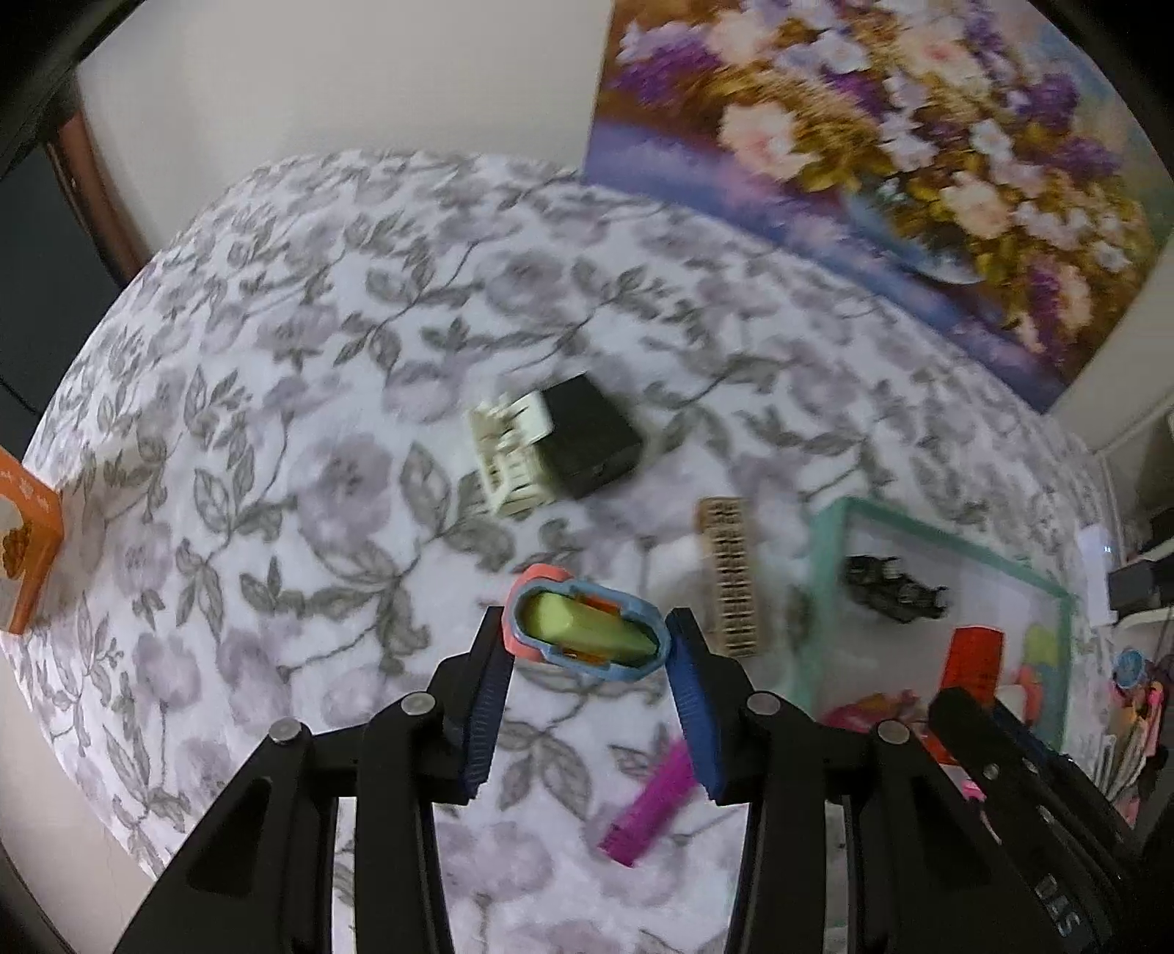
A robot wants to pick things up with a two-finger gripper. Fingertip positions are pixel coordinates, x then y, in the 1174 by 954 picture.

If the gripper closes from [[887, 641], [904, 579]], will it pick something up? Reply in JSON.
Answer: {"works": true}

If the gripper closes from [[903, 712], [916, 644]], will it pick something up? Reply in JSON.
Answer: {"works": false, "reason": "misses"}

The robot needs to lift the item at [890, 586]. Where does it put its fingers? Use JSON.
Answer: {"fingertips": [[851, 638], [916, 572]]}

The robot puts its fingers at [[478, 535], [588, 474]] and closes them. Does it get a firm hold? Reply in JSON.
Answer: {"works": false, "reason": "slips"}

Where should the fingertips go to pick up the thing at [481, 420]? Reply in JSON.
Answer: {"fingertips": [[453, 470], [569, 456]]}

